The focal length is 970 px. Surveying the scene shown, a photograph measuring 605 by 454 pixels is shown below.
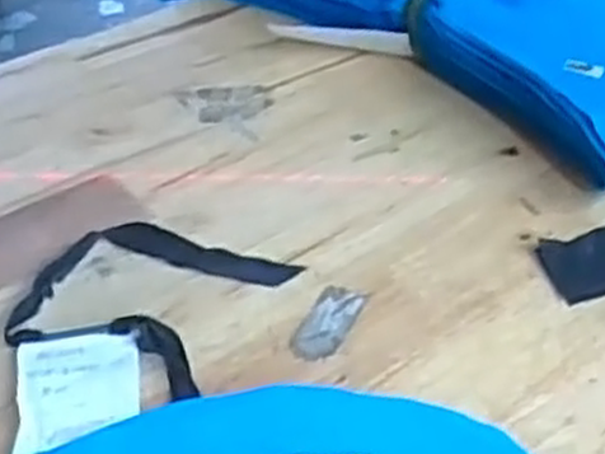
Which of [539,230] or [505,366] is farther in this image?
[539,230]

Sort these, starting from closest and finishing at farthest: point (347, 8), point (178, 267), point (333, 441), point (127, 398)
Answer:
point (333, 441), point (127, 398), point (178, 267), point (347, 8)

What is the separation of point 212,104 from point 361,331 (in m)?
0.323

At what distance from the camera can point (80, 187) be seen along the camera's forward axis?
820mm

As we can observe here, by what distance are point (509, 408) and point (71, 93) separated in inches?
20.62

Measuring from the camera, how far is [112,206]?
0.796 metres

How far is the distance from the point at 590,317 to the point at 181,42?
20.55 inches

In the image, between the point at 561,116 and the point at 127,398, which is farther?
the point at 561,116

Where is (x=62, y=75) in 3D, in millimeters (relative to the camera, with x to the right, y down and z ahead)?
(-233, -147, 957)

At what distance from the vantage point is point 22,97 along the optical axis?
929mm

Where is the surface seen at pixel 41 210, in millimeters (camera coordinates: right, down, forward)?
(-209, -14, 798)

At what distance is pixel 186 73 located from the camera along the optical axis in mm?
955

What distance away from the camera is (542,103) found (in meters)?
0.792

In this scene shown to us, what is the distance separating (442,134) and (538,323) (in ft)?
0.790

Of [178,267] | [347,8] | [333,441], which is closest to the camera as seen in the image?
[333,441]

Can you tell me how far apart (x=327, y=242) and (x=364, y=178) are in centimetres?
9.2

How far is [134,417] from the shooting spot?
61.2cm

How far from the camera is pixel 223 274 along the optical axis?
73.6 centimetres

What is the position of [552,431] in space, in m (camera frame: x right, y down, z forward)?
(0.156, 0.128, 0.606)

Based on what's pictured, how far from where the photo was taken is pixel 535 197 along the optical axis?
2.630 ft

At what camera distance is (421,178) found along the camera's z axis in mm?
820

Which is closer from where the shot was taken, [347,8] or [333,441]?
[333,441]

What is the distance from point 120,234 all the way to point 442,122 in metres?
0.308
